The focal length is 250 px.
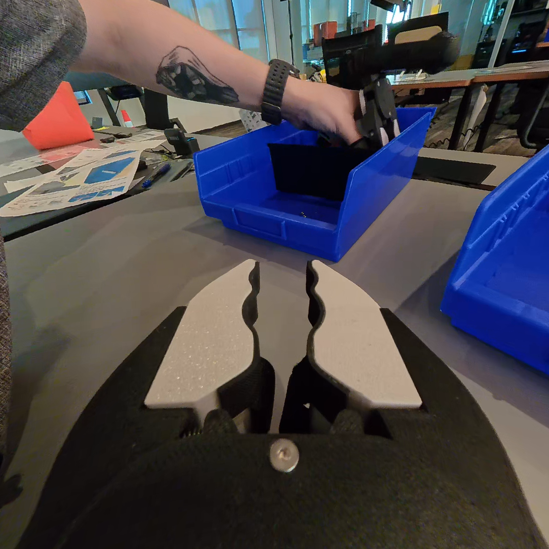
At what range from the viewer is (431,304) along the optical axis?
218 millimetres

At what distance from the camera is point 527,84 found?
1520 mm

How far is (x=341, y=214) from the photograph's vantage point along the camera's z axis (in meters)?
0.23

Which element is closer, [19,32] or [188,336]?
[188,336]

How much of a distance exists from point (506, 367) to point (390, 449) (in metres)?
0.18

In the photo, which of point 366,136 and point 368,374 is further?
point 366,136

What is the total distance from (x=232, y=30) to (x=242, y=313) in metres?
6.71

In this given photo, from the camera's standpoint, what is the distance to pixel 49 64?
0.27m

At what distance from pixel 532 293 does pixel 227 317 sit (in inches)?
10.51

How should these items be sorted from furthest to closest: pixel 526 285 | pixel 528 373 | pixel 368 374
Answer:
pixel 526 285 > pixel 528 373 > pixel 368 374

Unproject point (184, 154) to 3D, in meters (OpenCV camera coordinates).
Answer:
(-0.298, -0.397, 0.861)

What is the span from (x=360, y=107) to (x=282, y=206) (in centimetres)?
16.6

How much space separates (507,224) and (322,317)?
194 mm

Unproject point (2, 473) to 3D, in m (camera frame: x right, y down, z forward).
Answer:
(-0.170, 0.125, 0.162)

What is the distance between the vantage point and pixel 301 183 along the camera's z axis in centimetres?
40.8

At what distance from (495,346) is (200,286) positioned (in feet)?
0.87

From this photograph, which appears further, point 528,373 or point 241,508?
point 528,373

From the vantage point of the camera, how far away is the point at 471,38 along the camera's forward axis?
4.61m

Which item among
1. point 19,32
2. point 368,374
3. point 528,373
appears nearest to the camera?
point 368,374

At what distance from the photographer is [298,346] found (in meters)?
0.20

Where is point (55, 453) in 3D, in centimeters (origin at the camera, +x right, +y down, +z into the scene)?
(-14.2, 11.6, 16.7)

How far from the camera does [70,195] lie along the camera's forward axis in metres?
0.61

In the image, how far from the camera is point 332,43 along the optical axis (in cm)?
170.8
